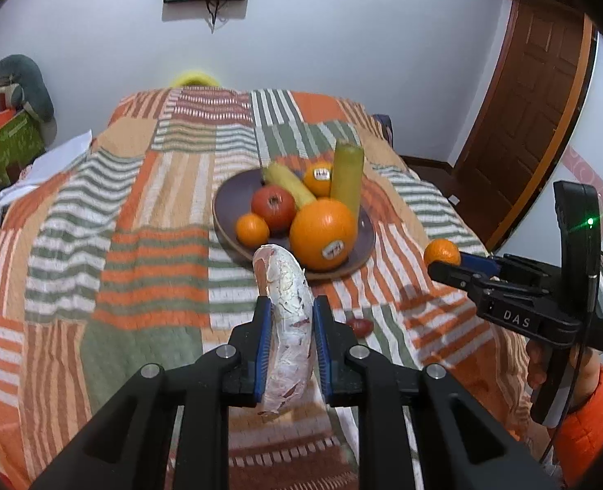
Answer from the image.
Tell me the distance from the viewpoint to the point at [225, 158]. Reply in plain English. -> Along the camera's viewing axis, the point at [225, 158] is 37.6 centimeters out.
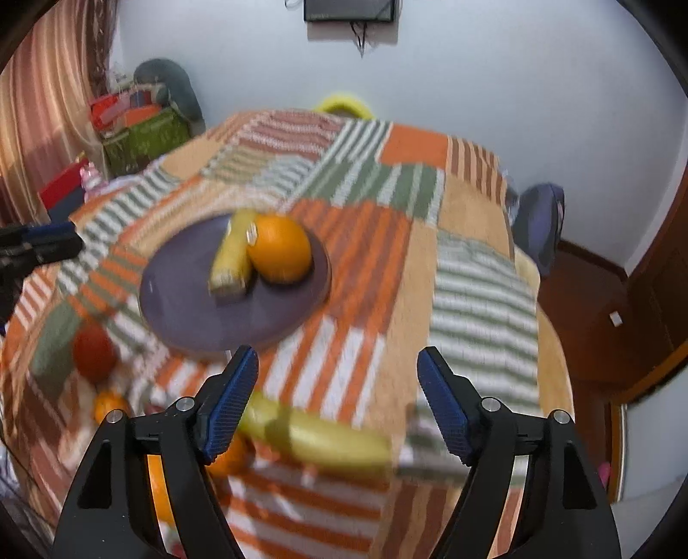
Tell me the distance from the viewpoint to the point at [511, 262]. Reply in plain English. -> Along the camera's viewing axis, the point at [511, 262] is 31.1 centimeters out.
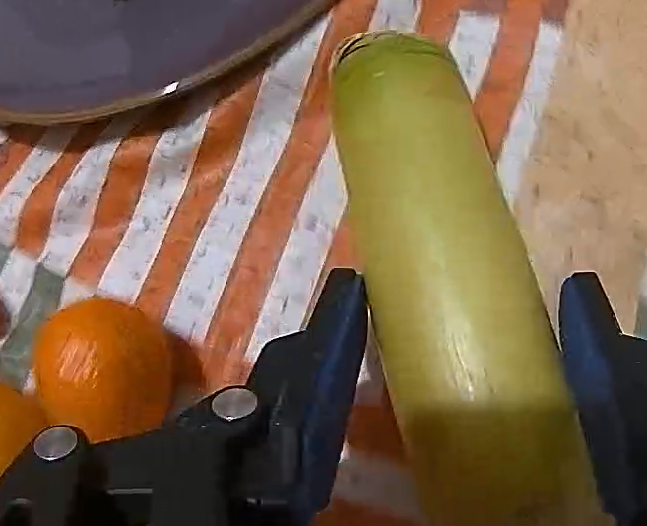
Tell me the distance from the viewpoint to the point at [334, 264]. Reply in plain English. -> Along the camera's viewing axis, the point at [334, 264] is 15.2 centimeters out.
